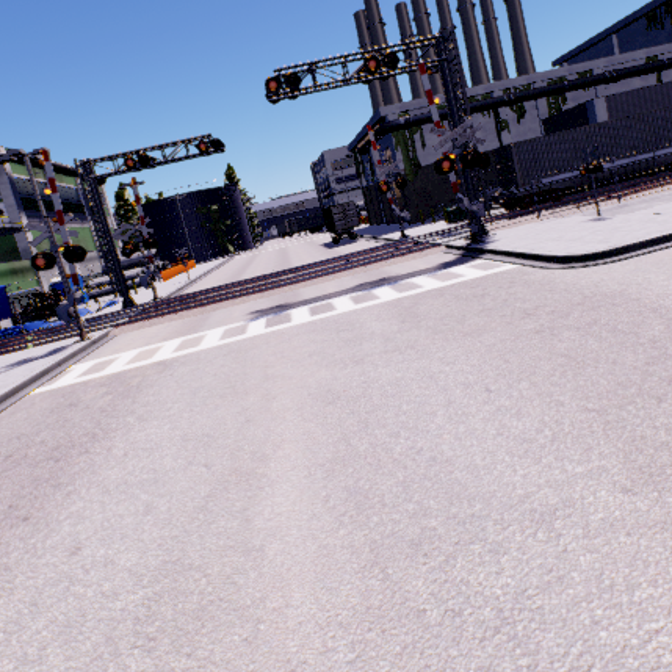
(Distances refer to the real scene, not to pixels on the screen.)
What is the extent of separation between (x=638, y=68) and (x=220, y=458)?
5297 centimetres

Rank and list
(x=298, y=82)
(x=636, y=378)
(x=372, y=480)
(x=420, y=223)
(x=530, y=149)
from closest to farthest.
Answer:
1. (x=372, y=480)
2. (x=636, y=378)
3. (x=298, y=82)
4. (x=530, y=149)
5. (x=420, y=223)

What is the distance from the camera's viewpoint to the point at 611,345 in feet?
24.2

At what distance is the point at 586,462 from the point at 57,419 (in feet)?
34.0

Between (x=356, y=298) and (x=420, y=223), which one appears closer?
(x=356, y=298)

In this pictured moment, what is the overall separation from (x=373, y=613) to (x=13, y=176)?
169 feet

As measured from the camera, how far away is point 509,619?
11.5ft

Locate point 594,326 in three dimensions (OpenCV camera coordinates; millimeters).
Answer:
(4325, -192, 8316)

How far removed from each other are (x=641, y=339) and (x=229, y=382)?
24.3 ft

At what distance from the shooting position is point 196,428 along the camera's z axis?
841 centimetres

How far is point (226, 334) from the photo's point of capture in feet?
51.8

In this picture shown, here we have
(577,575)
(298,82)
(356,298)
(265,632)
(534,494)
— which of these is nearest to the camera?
(577,575)

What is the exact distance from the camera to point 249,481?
6.22m

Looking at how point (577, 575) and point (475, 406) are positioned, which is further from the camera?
point (475, 406)

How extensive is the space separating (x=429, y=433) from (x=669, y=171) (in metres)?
31.2

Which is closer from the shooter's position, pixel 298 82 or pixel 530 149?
pixel 298 82

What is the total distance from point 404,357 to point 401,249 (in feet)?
55.4

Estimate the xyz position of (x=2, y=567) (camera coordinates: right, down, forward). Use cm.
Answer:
(-356, 243, 580)

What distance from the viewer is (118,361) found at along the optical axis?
15876mm

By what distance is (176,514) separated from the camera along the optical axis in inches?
234

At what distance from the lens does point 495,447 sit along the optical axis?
5.54 metres

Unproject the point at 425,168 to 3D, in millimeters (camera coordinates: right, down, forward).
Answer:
(8203, -15457, 44141)

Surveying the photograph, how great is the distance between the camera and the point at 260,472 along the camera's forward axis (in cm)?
638
